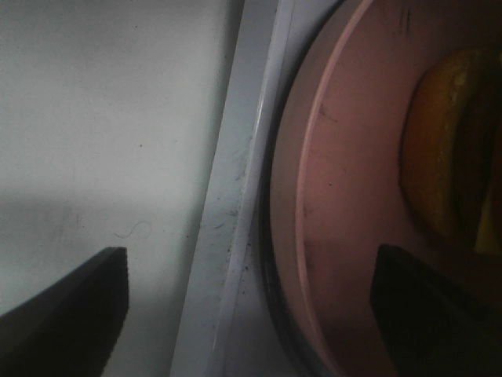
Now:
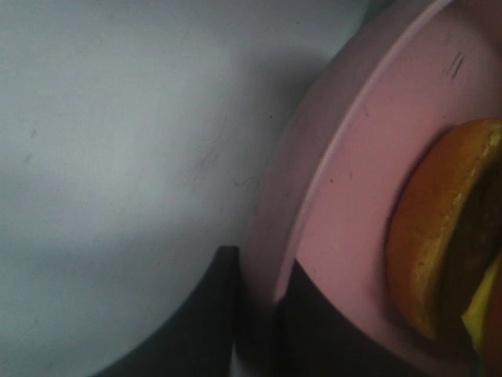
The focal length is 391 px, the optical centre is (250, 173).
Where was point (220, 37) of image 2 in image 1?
[27, 94]
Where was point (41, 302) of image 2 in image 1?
out of view
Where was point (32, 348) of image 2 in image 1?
out of view
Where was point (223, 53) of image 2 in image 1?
[41, 110]
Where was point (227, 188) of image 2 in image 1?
hidden
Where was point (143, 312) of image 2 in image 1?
out of view
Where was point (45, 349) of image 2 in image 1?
out of view
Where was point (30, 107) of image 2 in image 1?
out of view
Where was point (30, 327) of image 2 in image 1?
out of view
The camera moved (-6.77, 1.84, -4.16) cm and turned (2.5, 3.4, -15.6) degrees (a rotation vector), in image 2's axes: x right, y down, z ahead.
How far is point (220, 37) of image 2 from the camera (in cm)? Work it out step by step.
Match in image 1: (27, 94)
Lens distortion: small
Corrected for the turn = (27, 94) rotated by (-2.5, -3.4, 15.6) degrees = (27, 48)
Parallax in x = 27 - 220 = -193 px
Pixels from centre = 27 - 250 = -223 px
Depth = (focal length × move right - pixels from centre × move ahead) / parallax = (391 × (-6.77) - (-223) × (-4.16)) / (-193) = (-2647.07 - 927.68) / (-193) = -3574.75 / (-193) = 18.5 cm
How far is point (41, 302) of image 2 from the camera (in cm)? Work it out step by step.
Match in image 1: out of view, so can't triangulate
Depth ≈ 16.6 cm
